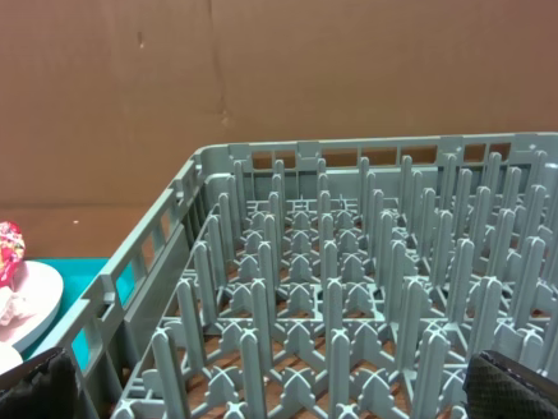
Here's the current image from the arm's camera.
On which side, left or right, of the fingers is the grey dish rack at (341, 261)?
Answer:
Pretty sure it's right.
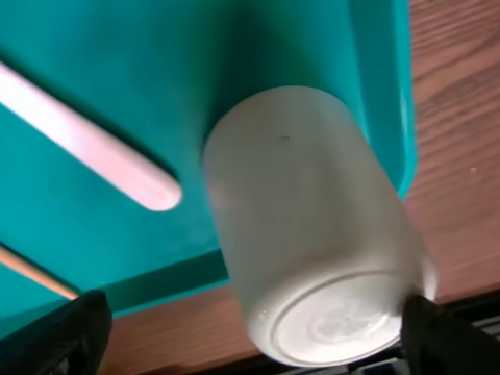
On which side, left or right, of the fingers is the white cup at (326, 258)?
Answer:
Pretty sure it's right.
